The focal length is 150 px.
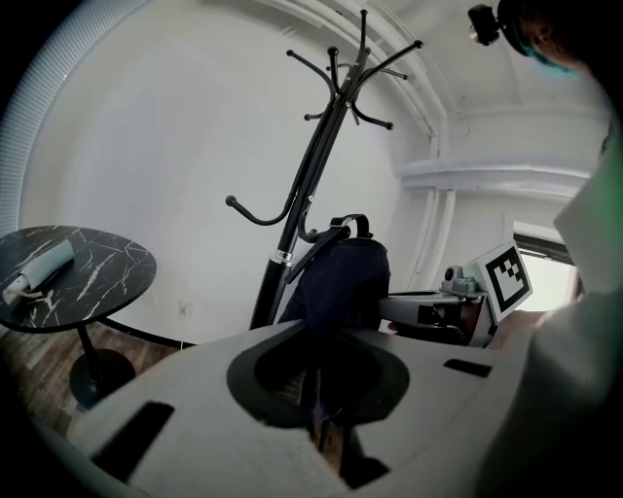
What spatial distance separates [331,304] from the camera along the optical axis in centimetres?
9.6

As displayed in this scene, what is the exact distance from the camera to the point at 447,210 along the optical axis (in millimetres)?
1072

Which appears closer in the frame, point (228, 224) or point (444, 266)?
point (228, 224)

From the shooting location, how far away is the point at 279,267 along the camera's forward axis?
10.64 inches

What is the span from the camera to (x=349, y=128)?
1.001 metres

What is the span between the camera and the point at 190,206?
65.9cm

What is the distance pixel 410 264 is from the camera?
1.229 m

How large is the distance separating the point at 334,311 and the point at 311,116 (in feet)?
1.617

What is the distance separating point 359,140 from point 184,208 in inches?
54.40

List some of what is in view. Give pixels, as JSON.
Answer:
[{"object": "bag", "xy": [336, 281]}]

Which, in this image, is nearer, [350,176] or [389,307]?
[389,307]

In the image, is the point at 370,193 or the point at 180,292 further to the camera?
the point at 370,193

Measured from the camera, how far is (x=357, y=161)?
109.3cm

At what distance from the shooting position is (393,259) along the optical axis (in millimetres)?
1523

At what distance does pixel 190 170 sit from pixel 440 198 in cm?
202.7

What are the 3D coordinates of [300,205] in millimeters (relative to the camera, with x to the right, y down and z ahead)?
(-21, -78, 264)

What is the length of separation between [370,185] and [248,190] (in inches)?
39.55

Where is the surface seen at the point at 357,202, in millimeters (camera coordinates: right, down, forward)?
(383, -377, 1166)
